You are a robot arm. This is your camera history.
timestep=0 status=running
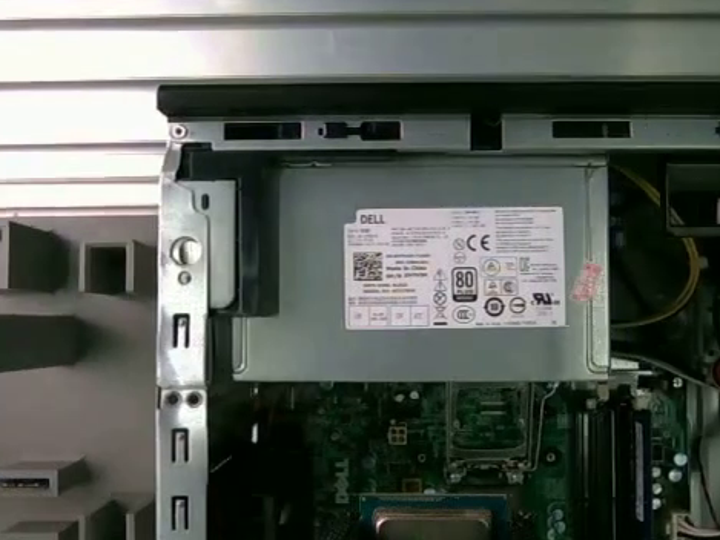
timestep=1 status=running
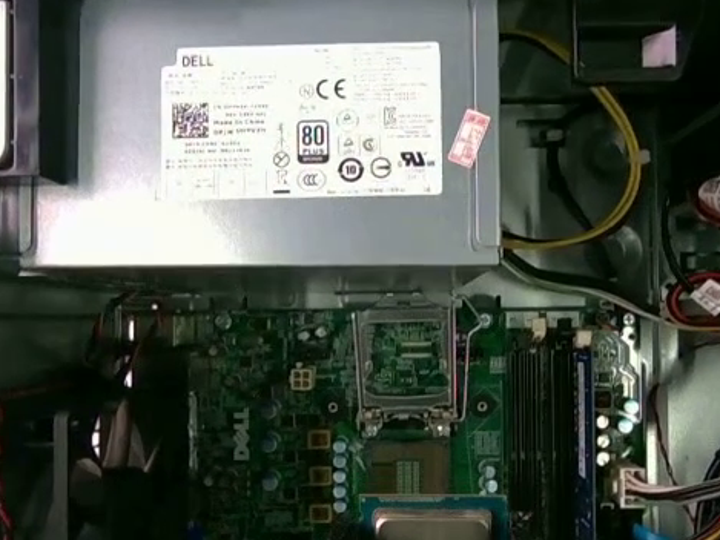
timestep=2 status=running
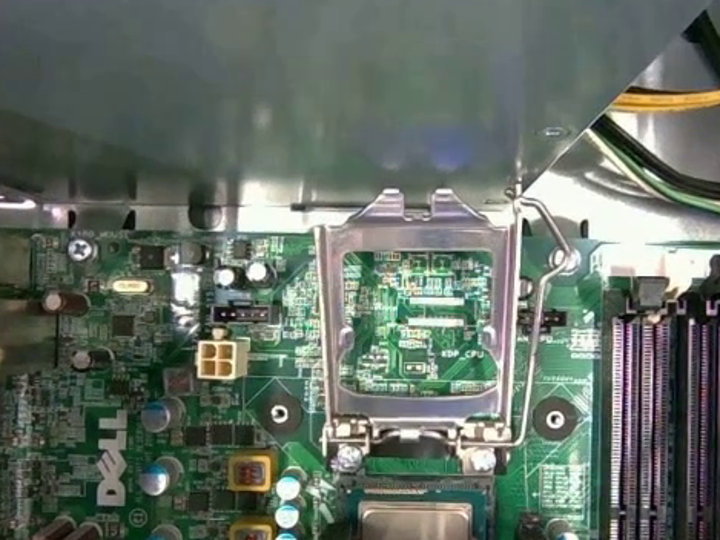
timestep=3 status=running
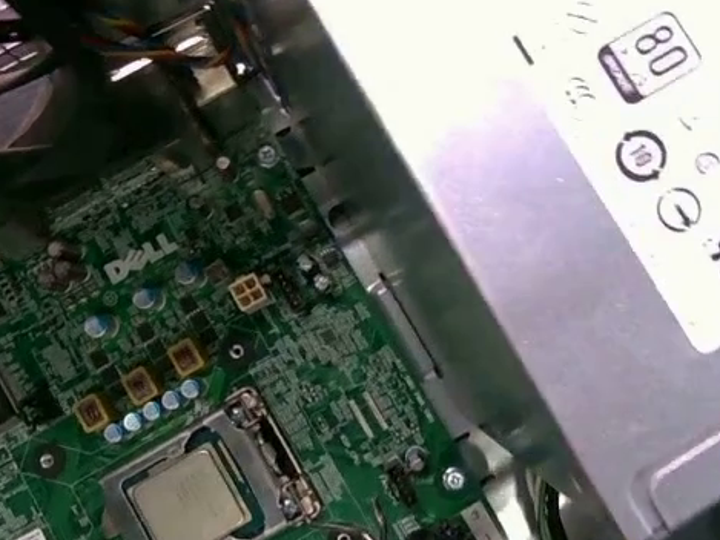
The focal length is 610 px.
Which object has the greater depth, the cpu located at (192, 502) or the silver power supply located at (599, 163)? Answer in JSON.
{"estimate": "cpu"}
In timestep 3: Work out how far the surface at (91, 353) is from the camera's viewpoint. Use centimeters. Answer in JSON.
{"estimate_cm": 22}
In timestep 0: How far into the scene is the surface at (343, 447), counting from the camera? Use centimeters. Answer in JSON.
{"estimate_cm": 35}
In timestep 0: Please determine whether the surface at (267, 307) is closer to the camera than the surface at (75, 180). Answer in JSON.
{"estimate": true}
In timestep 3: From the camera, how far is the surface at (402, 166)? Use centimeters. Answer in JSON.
{"estimate_cm": 8}
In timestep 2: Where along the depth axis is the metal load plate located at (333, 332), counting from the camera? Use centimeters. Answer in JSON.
{"estimate_cm": 15}
